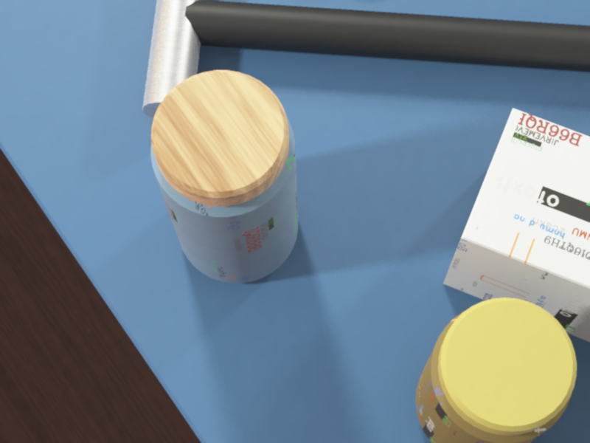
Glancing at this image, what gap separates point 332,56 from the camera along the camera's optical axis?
0.659m

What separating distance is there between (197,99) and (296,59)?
165 millimetres

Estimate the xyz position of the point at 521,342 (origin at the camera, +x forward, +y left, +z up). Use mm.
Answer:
(499, -96, -51)

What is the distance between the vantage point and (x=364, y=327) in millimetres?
611

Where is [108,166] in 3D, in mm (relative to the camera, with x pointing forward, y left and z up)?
(641, 102, 30)

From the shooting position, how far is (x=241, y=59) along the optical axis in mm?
660

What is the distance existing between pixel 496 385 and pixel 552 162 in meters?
0.118

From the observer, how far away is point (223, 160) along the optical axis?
49.6cm

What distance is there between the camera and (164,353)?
0.608m

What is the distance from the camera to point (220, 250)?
1.832 feet

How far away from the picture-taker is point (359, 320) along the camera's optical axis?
61.2 centimetres

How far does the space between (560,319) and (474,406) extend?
11.9 centimetres

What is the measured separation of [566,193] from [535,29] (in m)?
0.127

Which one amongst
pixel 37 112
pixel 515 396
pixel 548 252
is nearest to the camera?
pixel 515 396

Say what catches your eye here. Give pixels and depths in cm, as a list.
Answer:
- jar [227,174]: 49.4 cm

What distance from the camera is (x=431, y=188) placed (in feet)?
2.081

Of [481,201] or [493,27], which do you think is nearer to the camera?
[481,201]

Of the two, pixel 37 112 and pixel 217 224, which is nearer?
pixel 217 224
